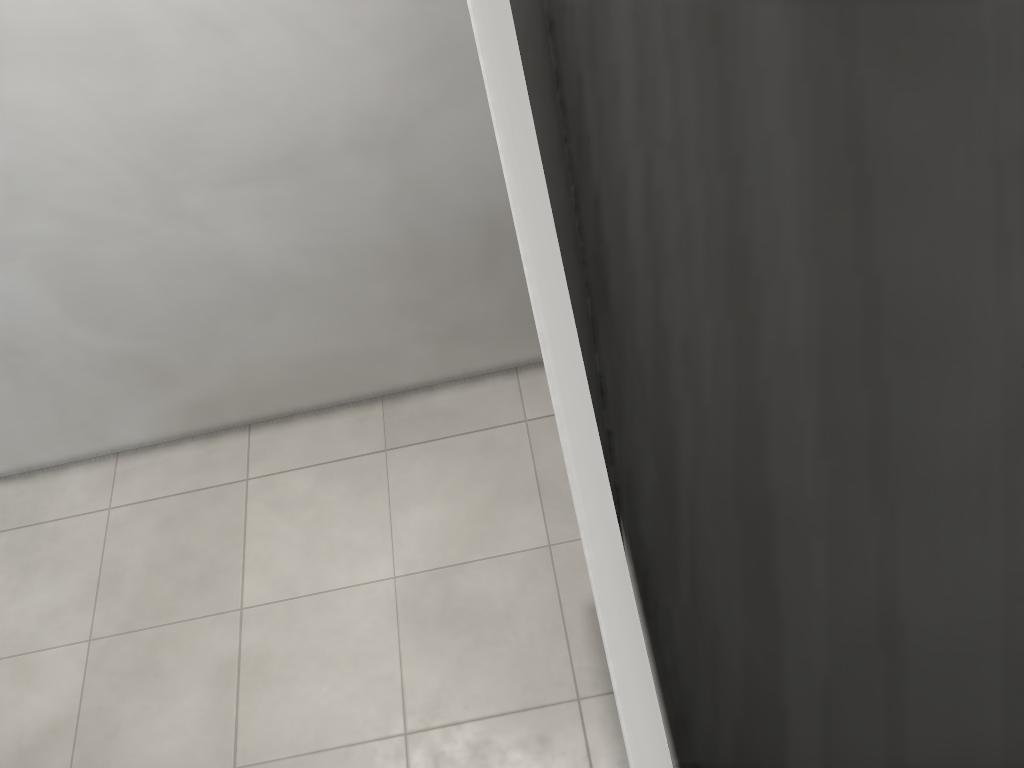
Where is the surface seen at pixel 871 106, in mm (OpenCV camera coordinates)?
(78, -60, 209)

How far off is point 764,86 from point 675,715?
1.25 meters

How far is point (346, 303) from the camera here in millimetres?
2200

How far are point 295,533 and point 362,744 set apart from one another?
21.20 inches

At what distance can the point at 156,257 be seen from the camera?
6.636 feet

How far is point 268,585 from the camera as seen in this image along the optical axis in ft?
7.14

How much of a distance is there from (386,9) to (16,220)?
2.809ft

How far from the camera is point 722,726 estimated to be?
0.78 meters

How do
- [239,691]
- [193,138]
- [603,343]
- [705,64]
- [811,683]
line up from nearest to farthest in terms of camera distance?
[705,64], [811,683], [603,343], [193,138], [239,691]

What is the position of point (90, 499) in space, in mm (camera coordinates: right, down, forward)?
(-1052, 288, 2413)

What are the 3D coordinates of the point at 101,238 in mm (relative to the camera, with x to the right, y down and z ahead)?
(-835, -296, 1966)

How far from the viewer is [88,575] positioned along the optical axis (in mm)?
2271

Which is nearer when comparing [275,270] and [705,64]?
[705,64]

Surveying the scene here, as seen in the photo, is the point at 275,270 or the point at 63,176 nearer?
the point at 63,176

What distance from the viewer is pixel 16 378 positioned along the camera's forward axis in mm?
2236

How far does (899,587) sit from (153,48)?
1.71m

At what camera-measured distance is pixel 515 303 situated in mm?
2276

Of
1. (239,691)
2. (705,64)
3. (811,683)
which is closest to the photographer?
(705,64)

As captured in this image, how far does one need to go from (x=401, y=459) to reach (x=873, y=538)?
82.65 inches

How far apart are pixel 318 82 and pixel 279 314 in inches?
23.97

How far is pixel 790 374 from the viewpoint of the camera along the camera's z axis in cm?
32.6

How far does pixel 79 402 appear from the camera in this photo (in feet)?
7.64

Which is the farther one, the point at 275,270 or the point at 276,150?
the point at 275,270
